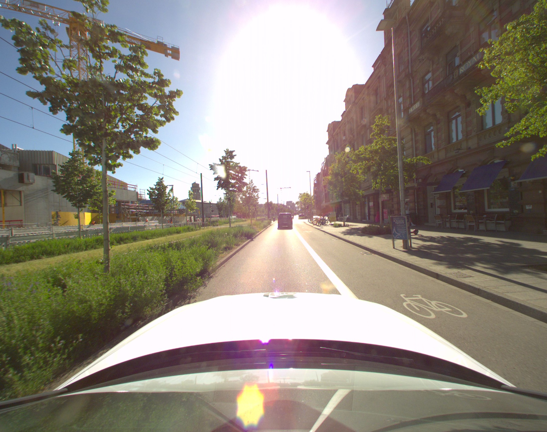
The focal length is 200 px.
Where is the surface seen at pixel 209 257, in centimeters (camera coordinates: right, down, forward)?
(-175, 107, 525)

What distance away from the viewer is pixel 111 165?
4004 millimetres

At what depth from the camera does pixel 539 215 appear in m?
8.79

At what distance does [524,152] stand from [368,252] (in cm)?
865

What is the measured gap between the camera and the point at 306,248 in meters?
9.56

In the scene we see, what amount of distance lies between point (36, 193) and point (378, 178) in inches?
1453

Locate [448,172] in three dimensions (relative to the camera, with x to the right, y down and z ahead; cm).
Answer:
(1142, -282, 1365)

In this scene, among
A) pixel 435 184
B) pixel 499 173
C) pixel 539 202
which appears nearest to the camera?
pixel 539 202

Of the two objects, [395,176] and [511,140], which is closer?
[511,140]

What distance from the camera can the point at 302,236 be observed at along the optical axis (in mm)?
14325

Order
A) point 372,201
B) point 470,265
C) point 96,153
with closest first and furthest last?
point 96,153 < point 470,265 < point 372,201

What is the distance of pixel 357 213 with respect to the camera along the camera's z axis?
30847mm

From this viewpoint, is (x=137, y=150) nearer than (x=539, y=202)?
Yes

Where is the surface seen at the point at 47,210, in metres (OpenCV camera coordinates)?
(-28.49, -0.57, 25.41)

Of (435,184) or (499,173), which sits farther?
(435,184)

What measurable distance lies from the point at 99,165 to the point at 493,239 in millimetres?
12964

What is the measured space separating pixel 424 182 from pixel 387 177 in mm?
3354

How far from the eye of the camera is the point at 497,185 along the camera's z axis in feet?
38.6

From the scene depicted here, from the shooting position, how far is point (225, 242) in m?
9.52

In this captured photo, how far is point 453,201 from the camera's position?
13805 millimetres

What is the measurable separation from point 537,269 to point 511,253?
5.81 feet

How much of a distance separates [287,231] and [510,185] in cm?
1388

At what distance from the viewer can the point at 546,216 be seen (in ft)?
28.5
